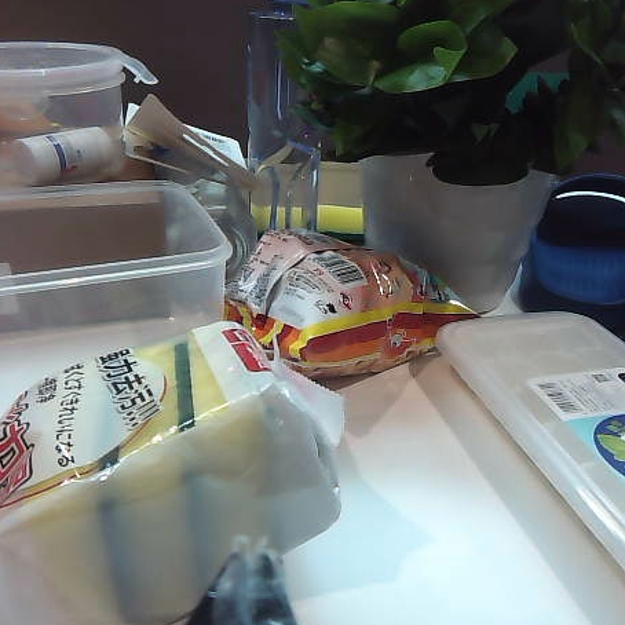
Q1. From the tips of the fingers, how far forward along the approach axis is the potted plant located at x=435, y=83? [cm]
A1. 26.1cm

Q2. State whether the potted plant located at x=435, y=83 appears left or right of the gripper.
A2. right

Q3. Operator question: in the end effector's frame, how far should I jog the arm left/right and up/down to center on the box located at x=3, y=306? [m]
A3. 0.137m to the left, then 0.035m down

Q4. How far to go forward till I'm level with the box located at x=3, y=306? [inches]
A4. 8.0in

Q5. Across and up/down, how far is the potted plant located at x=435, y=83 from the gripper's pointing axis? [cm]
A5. 7.8cm to the right, then 6.4cm up

